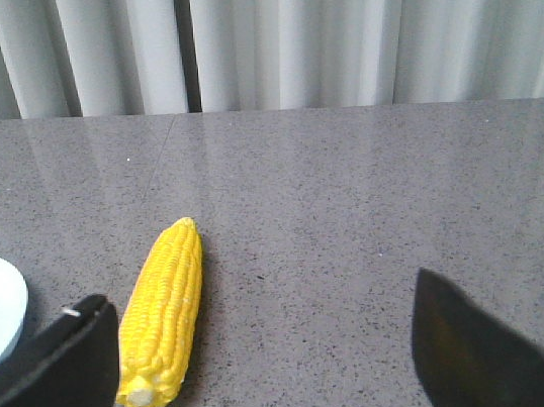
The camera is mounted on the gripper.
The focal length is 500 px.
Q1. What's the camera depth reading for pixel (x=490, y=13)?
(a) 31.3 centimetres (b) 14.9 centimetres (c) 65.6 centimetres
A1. c

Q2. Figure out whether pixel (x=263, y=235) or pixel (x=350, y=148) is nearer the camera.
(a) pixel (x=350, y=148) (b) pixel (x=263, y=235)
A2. b

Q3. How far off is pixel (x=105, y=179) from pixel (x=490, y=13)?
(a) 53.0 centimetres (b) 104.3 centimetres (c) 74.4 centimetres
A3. a

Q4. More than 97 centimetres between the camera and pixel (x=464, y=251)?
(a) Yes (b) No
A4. b

